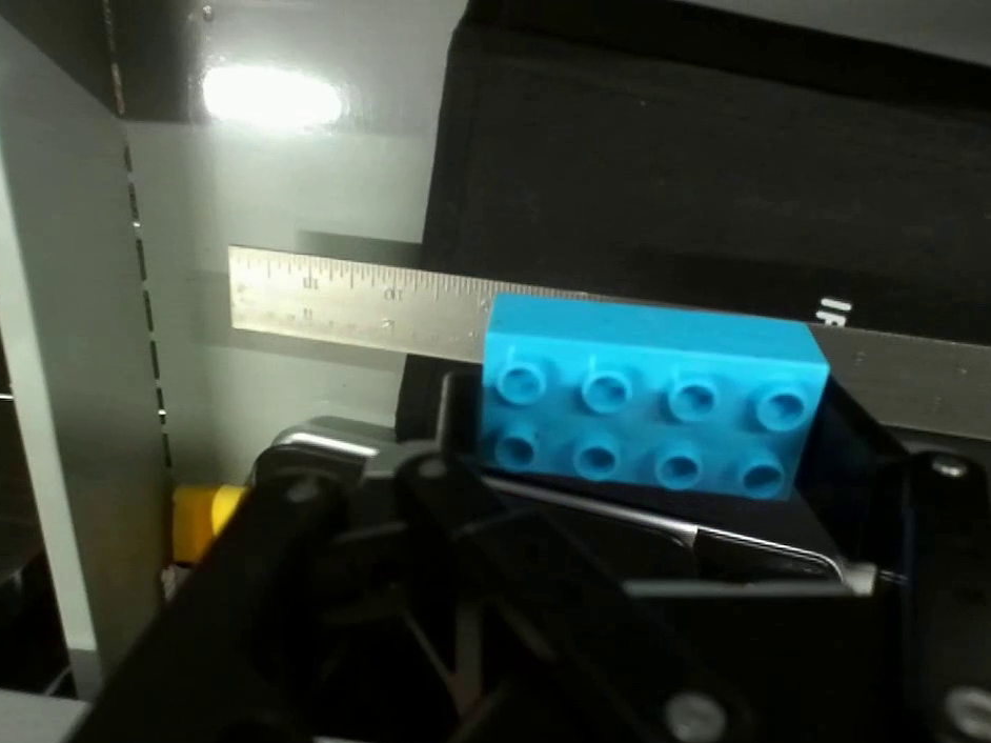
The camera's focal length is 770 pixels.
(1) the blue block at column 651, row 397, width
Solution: 0.04 m, roughly.
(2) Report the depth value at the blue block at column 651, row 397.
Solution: Looks like 0.15 m.
